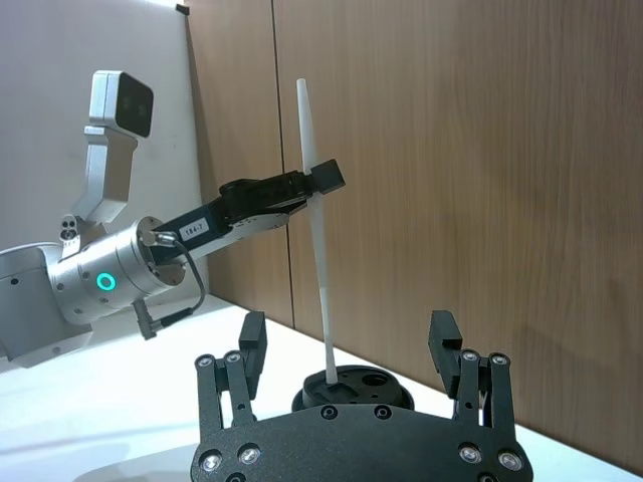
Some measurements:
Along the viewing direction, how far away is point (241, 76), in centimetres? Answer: 72 centimetres.
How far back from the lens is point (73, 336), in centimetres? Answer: 30 centimetres.
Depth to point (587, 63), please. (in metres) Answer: 0.31 metres.
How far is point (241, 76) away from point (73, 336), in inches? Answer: 22 inches.
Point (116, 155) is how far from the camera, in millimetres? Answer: 304 millimetres.
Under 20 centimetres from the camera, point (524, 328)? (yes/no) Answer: No.
